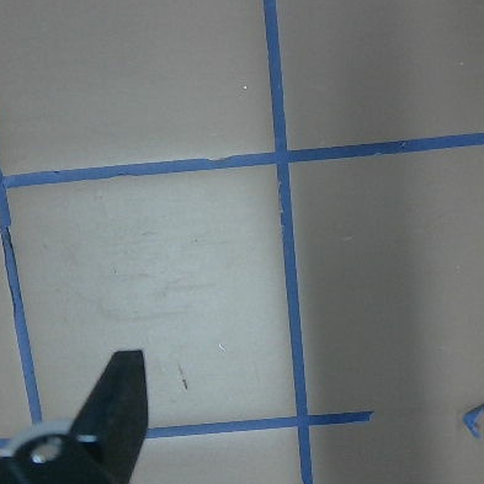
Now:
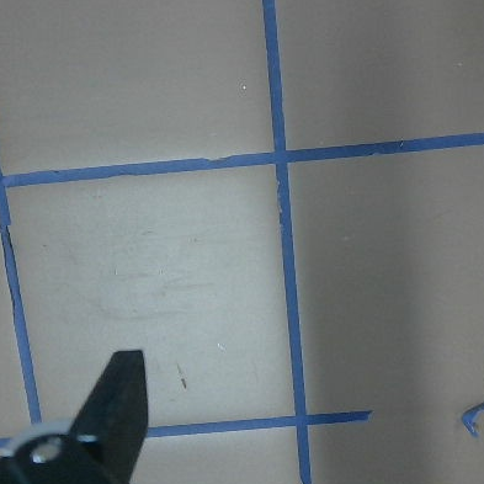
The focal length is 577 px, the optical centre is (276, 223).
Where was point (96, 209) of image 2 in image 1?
[97, 210]
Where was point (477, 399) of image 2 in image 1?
[478, 400]
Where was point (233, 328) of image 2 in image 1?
[234, 328]
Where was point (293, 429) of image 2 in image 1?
[295, 429]
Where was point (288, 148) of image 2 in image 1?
[289, 148]
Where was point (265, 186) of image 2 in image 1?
[266, 186]
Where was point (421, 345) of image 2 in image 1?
[423, 346]
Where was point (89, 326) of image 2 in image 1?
[89, 327]
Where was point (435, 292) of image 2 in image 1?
[436, 293]
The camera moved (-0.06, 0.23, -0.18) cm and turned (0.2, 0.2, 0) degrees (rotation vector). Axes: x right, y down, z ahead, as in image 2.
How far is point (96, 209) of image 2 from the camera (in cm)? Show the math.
In image 1: (97, 210)
Lens distortion: small
With the camera's turn undone = (97, 210) rotated by (-0.2, -0.2, 0) degrees = (95, 212)
Parallax in y = 212 - 209 = 3 px, too small to triangulate
Depth ≈ 48.6 cm
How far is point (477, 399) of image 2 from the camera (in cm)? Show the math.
In image 1: (478, 400)
Lens distortion: small
With the camera's turn undone = (478, 400) rotated by (-0.2, -0.2, 0) degrees = (476, 402)
Parallax in y = 402 - 399 = 3 px, too small to triangulate
Depth ≈ 51.5 cm
